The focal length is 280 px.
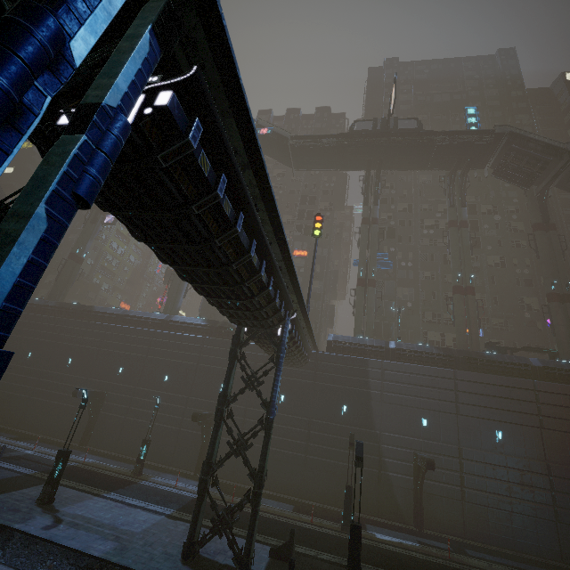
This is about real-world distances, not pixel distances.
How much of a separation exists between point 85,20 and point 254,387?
45.8 ft

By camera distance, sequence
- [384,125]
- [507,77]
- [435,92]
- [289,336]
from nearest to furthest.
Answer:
[289,336] → [384,125] → [507,77] → [435,92]

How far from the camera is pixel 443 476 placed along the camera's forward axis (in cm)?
2212

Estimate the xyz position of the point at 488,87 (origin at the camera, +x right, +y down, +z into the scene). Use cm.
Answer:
(3818, -3701, 5347)

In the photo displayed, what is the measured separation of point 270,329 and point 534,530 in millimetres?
24439

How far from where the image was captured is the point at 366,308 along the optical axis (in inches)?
1315

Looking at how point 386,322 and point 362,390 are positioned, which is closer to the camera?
point 362,390

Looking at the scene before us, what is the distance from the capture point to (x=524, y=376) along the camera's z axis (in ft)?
80.3

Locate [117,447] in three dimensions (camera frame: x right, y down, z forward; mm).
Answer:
(-16024, 15514, 27203)

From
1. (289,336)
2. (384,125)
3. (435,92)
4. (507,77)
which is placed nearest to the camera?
(289,336)

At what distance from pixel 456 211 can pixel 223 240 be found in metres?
38.5

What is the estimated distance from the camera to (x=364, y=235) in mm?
36969

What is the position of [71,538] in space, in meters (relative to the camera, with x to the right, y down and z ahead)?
(-9.16, 10.88, 12.23)

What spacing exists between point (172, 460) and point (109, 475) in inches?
244

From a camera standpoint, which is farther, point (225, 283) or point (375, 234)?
point (375, 234)

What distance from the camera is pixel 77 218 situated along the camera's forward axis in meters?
57.4

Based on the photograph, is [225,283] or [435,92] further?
[435,92]

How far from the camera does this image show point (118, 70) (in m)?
3.62

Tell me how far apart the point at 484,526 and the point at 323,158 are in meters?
40.4

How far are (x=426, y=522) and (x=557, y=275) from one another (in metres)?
28.7

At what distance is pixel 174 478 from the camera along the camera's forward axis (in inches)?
886

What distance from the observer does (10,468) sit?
18.8 meters

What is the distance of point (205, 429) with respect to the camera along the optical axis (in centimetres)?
2533
